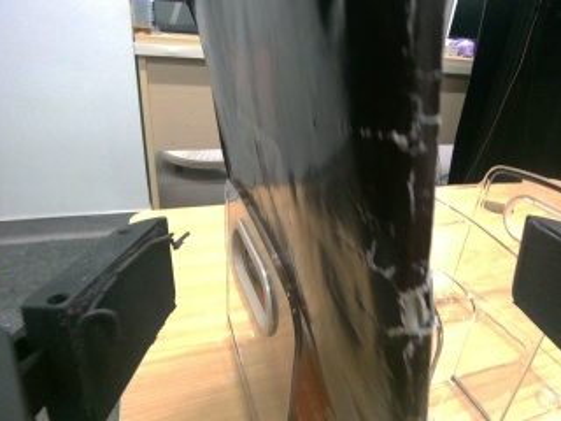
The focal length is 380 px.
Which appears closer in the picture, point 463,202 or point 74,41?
point 463,202

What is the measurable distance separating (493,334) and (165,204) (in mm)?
1604

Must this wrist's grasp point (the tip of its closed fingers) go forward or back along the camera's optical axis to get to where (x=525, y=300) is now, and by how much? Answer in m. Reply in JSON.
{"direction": "back", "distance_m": 0.027}

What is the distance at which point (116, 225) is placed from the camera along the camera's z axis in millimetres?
1584

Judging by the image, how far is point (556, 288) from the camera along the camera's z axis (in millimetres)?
76

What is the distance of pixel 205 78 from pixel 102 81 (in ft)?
1.159

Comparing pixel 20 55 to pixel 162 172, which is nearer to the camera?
pixel 20 55

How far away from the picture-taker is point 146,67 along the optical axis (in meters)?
1.372

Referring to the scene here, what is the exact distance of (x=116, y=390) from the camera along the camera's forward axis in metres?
0.071

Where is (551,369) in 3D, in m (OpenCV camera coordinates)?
(0.231, 0.136, 0.309)

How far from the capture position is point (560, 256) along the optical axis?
0.246 ft

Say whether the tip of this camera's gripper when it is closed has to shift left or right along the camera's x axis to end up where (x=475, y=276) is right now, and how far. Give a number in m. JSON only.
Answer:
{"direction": "right", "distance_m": 0.208}

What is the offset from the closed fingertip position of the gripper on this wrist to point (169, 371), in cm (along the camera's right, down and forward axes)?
(-10.0, 11.4, 18.0)

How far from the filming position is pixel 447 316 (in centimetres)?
36.2

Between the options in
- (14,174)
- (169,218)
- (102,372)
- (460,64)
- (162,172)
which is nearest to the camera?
(102,372)

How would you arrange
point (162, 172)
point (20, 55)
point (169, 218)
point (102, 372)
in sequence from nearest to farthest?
point (102, 372) → point (169, 218) → point (20, 55) → point (162, 172)

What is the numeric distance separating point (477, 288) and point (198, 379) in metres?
0.303

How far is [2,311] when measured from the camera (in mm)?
1170

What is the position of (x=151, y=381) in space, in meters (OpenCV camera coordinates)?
(-0.094, 0.125, 0.283)

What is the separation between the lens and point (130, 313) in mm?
75

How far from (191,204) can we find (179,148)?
325 mm

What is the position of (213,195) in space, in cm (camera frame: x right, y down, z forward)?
(-32.8, -7.3, 188.7)

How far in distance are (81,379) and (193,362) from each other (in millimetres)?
259

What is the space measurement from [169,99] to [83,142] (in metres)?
0.348

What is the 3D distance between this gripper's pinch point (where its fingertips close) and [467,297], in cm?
33.9

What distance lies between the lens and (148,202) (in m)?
1.596

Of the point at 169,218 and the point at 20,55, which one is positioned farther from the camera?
the point at 20,55
